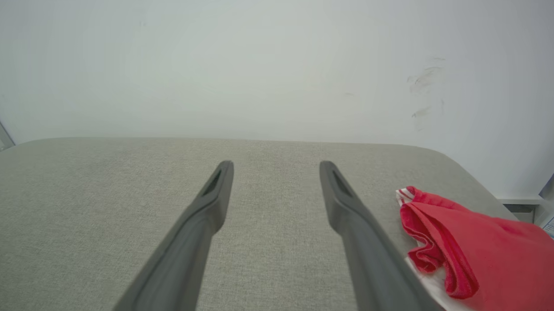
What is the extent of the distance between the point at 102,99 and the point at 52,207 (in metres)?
0.492

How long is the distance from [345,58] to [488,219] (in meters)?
0.446

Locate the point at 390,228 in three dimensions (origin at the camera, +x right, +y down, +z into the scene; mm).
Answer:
(146, 94, 281)

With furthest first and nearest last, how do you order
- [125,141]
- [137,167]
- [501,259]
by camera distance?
[125,141] > [137,167] > [501,259]

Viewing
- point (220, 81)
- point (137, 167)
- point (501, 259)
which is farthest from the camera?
point (220, 81)

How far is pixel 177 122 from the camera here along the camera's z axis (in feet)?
2.222

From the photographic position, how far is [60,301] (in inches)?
7.99

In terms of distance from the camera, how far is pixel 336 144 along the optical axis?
48.4 cm

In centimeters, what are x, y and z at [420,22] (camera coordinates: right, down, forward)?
(33.6, -31.2, 49.9)

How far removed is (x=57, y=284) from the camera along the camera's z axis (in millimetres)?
216

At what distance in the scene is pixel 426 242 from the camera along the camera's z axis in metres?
0.223

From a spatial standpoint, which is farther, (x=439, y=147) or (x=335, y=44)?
(x=439, y=147)

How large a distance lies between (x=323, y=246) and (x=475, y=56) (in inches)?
24.40

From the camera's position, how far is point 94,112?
2.278ft

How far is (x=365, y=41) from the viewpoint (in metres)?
0.529

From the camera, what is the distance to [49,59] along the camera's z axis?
0.618 meters

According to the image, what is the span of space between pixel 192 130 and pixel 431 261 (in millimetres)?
660

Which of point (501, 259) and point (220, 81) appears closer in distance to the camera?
point (501, 259)

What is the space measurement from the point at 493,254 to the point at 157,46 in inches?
29.71

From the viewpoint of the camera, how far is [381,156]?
0.435 metres

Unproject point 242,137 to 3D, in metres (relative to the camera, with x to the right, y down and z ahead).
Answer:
(-0.110, -0.058, 0.686)

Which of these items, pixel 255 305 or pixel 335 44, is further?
pixel 335 44

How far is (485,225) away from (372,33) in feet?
1.537
